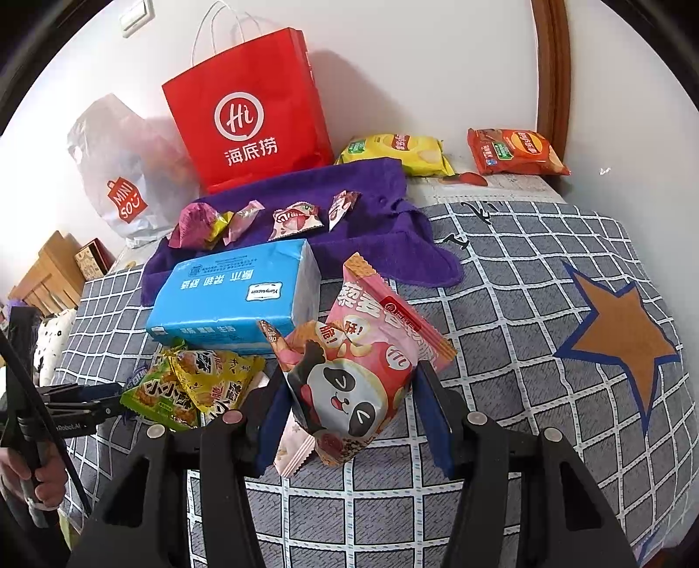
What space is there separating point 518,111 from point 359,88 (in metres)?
0.332

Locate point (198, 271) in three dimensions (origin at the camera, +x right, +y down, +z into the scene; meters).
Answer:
(-0.142, -0.024, 0.217)

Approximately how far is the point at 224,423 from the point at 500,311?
8.33 inches

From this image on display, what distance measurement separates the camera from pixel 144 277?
0.276 m

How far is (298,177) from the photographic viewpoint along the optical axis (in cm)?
38.4

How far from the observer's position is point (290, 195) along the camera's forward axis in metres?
0.391

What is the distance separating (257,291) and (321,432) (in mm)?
123

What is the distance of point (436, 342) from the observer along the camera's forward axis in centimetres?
13.5

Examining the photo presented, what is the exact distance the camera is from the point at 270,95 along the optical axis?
0.292 meters

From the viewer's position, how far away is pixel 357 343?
4.26 inches

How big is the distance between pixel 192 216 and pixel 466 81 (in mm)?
522

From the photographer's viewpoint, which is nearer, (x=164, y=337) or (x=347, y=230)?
(x=164, y=337)

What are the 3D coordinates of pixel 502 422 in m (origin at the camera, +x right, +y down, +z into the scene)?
(0.101, 0.085, 0.149)

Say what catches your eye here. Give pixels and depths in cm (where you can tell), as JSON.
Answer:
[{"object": "pink panda packet", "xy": [363, 372], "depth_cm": 10.2}, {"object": "purple towel", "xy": [385, 184]}]

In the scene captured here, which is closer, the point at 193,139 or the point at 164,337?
the point at 164,337

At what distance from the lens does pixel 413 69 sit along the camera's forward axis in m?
0.346

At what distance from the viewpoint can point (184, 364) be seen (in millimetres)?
143

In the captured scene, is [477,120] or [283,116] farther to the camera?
[477,120]
